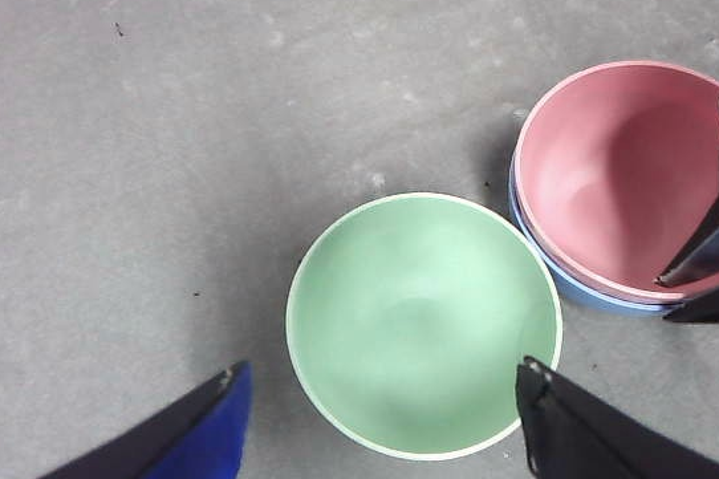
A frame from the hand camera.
- Would the gripper have to move left or right to meet the green bowl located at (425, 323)?
- Right
- What is the projected distance from the fingertips to the green bowl along the approach direction?
- Approx. 24.2 cm
